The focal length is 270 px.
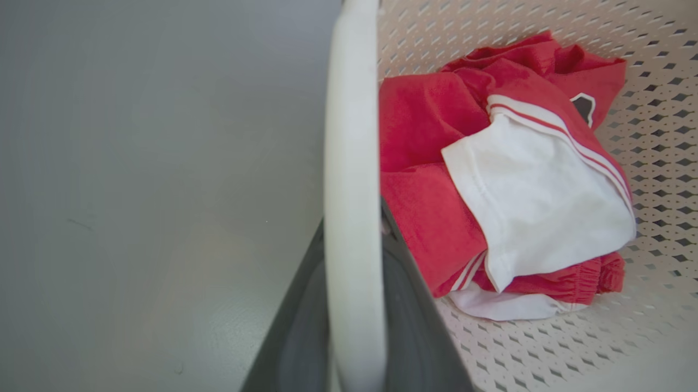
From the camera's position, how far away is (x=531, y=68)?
16.4 cm

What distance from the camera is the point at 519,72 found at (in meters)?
0.16

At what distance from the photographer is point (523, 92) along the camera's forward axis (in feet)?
0.49

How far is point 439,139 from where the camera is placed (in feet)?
0.51

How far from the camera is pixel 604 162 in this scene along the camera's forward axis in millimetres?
153

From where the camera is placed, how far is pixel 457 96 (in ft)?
0.52

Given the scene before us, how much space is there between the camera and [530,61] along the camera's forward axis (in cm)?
16.3
